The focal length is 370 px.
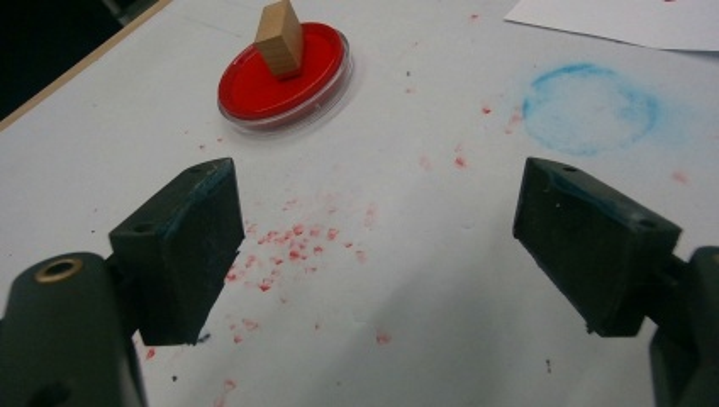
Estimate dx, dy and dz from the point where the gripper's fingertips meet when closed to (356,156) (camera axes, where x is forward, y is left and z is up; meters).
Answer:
(0.060, 0.006, 0.017)

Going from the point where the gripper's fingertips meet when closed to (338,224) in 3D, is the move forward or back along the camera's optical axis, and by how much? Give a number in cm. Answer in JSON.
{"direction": "forward", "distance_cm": 4.2}

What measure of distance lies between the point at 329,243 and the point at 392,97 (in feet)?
0.268

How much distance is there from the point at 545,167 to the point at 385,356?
7.3cm

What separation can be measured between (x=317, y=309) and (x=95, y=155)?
20.9 cm

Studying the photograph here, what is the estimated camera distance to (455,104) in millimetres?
166

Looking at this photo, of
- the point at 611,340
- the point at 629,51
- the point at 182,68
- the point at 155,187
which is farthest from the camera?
the point at 182,68

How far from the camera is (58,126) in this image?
0.288 meters

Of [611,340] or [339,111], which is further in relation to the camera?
[339,111]

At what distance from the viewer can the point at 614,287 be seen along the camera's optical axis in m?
0.071

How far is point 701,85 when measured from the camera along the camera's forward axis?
0.434 feet

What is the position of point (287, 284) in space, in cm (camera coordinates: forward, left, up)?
(14.2, 2.8, -3.1)

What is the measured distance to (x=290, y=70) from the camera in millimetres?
190

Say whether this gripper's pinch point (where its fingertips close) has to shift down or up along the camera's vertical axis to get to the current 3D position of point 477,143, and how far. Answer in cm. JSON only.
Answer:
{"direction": "up", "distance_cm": 2.0}

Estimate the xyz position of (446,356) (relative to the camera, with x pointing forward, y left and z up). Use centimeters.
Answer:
(11.0, -2.6, -4.6)

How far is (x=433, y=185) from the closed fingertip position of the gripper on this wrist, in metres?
0.045

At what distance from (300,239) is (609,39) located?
0.157m

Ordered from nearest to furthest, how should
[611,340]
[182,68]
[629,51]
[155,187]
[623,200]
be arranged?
[623,200], [611,340], [629,51], [155,187], [182,68]

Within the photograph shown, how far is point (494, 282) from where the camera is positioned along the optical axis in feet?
0.387

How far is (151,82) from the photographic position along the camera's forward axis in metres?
0.278

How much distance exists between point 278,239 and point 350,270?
0.121ft

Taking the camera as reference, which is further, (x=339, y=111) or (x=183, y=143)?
(x=183, y=143)

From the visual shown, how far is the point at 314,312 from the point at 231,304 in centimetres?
3.7

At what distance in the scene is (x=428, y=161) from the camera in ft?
0.501

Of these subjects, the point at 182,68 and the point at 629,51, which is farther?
the point at 182,68

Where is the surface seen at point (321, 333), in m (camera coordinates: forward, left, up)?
(0.127, 0.013, -0.045)

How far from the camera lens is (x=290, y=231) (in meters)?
0.156
